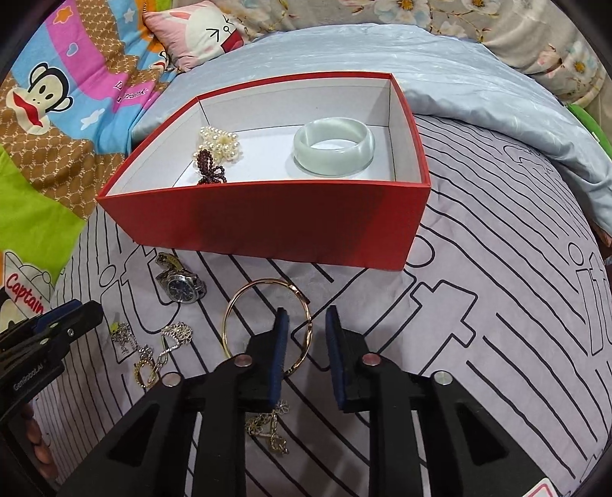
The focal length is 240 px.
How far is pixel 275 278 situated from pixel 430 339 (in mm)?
98

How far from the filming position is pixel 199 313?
0.464 feet

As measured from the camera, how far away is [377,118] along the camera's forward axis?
217mm

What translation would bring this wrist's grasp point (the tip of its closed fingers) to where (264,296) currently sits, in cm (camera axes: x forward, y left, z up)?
(1.0, 2.7, 1.3)

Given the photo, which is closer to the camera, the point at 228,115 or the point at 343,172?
the point at 343,172

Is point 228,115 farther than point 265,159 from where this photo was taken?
Yes

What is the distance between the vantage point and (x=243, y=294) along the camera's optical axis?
0.143 m

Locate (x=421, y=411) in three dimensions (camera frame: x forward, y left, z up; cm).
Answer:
(6.3, -4.0, -5.3)

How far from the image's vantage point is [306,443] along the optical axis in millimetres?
95

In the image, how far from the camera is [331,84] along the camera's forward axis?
7.66 inches

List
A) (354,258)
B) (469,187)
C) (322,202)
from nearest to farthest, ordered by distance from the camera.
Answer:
(322,202)
(354,258)
(469,187)

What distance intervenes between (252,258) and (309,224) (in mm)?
59

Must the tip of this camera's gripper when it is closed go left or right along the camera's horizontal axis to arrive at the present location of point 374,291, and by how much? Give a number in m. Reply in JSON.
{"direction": "right", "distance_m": 0.037}

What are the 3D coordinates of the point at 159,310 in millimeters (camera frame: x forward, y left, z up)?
(146, 108, -39)

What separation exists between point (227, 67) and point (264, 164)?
1.469ft

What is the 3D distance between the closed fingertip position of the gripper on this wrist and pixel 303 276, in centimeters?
2.9

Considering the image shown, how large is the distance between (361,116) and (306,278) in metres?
0.192

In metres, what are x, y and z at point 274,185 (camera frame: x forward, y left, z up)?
(0.093, 0.013, 0.029)

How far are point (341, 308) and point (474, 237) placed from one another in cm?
10.7

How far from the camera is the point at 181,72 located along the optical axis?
1.798 feet

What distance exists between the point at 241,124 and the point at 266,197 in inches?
8.42

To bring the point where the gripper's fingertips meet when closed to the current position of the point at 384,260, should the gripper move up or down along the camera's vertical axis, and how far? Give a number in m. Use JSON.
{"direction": "up", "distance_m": 0.035}

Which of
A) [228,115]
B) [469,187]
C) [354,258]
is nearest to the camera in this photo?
[354,258]

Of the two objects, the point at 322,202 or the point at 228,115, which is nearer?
the point at 322,202

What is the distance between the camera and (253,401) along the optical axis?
6.3cm

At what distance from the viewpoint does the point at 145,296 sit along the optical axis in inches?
6.06

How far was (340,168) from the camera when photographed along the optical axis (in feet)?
0.584
